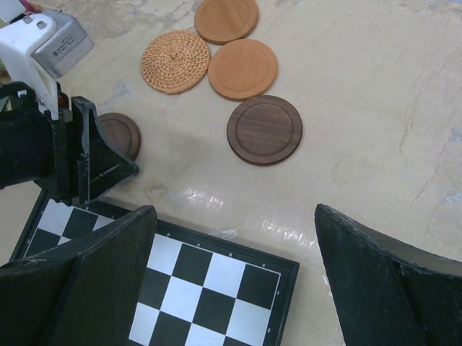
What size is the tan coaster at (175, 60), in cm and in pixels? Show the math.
Physical size ≈ 9.6 cm
Edges: (150, 86), (199, 37)
Apparent size = √((199 − 150)² + (86 − 37)²) = 69 px
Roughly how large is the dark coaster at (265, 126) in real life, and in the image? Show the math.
Physical size ≈ 8.9 cm
Edges: (227, 130), (302, 130)
Apparent size = 302 − 227 = 75 px
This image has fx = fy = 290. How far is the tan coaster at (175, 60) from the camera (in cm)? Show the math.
Distance = focal length × physical size ÷ apparent size = 290 × 9.6 ÷ 69 = 40.3 cm
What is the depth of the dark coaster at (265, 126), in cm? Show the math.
Distance = focal length × physical size ÷ apparent size = 290 × 8.9 ÷ 75 = 34.4 cm
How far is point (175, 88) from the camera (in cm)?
37.4
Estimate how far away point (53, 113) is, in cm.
21.8
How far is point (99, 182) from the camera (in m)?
0.288
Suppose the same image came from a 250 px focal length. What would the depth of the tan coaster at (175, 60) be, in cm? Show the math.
Distance = focal length × physical size ÷ apparent size = 250 × 9.6 ÷ 69 = 34.8 cm
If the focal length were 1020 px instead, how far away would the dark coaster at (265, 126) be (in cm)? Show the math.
Distance = focal length × physical size ÷ apparent size = 1020 × 8.9 ÷ 75 = 121.0 cm
